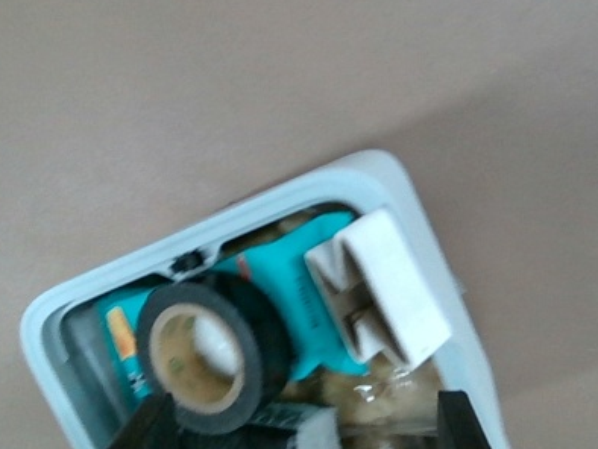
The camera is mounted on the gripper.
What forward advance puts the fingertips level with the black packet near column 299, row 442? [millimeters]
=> roughly 49mm
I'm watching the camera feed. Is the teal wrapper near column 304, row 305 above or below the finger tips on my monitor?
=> above
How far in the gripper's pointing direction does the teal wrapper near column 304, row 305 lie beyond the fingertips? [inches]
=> roughly 1.8in
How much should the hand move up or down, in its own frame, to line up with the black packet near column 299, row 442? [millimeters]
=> down 36mm
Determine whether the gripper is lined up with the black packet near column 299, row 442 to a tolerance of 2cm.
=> no
